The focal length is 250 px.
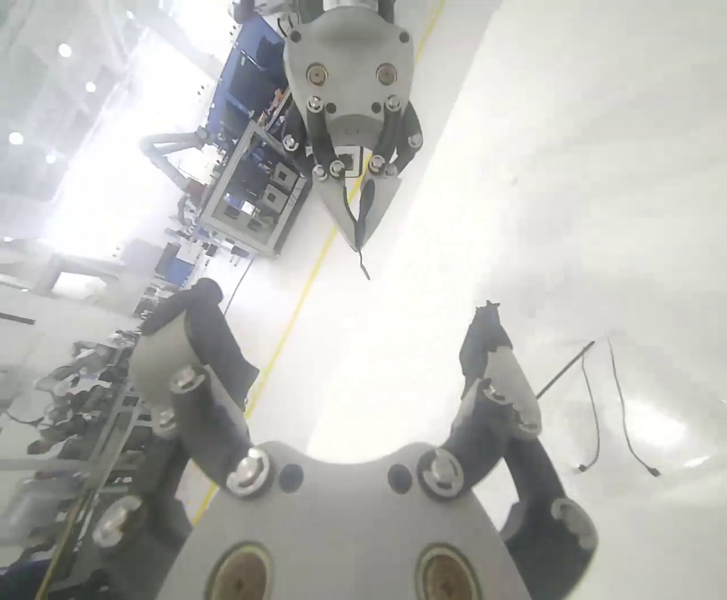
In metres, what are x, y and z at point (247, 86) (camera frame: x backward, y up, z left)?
(-2.678, 2.230, 1.080)

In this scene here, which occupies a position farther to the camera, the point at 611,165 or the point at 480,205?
the point at 480,205

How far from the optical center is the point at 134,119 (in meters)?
4.557

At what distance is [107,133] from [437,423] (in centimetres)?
699.5

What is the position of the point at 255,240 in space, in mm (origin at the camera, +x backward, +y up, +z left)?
(-3036, 689, 1132)

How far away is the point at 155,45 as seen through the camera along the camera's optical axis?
4282 mm

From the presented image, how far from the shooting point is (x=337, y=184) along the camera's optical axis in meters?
0.158

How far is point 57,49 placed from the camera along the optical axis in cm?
417.2

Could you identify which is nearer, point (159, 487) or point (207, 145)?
point (159, 487)

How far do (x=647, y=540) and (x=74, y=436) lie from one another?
4877 mm

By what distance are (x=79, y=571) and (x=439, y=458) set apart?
4.249 m

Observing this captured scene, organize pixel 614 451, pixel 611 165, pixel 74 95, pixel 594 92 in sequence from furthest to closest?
pixel 74 95
pixel 594 92
pixel 611 165
pixel 614 451

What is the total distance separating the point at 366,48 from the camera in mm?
140

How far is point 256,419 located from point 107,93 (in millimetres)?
6416

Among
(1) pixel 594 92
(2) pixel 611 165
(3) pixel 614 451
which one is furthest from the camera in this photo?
(1) pixel 594 92

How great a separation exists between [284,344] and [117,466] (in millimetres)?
2885

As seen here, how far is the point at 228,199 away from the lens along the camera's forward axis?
113.75 inches

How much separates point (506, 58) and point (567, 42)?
101 millimetres

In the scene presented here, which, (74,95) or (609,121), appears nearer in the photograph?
(609,121)

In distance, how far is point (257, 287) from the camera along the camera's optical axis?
3.367 metres

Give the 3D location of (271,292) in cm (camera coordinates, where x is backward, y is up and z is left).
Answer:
(-287.2, 6.5, 88.5)

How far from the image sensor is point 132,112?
4.512 m

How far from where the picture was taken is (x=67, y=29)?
4102 millimetres
